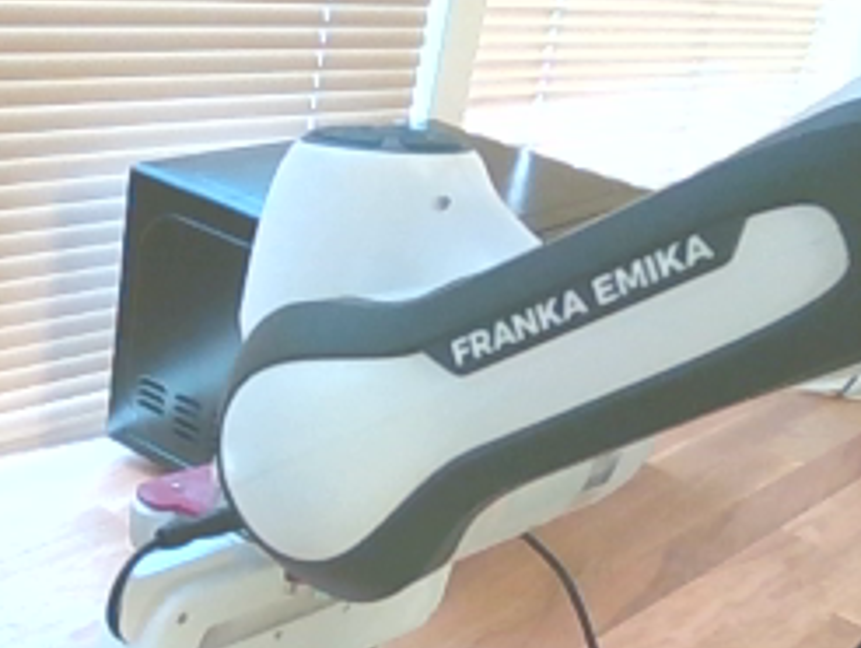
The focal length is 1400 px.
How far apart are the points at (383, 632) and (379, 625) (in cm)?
0.7
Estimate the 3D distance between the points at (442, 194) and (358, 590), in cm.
16.1
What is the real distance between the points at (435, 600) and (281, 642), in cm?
10.7
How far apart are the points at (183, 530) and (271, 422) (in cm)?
13.8
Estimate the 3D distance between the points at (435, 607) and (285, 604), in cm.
11.3
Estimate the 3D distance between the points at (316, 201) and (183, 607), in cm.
16.9
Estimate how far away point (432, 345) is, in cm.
41.0
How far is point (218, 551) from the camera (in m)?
0.581
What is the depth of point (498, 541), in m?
0.476
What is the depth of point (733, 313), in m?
0.363
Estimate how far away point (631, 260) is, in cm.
37.5
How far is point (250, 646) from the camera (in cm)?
60.1
